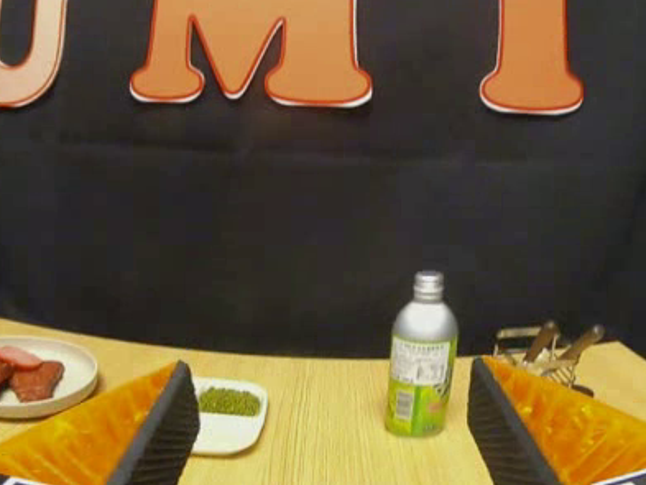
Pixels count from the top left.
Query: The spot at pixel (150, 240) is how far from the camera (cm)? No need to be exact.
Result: About 81 cm.
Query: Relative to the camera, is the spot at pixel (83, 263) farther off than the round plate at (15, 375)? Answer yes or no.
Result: yes
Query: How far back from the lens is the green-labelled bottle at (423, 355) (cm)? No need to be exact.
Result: Somewhere near 46 cm.
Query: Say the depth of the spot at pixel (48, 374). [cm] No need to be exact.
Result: The camera is 54 cm from the spot at pixel (48, 374).
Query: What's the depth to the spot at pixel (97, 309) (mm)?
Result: The spot at pixel (97, 309) sits about 853 mm away.
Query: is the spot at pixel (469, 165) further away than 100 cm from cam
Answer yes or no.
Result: no
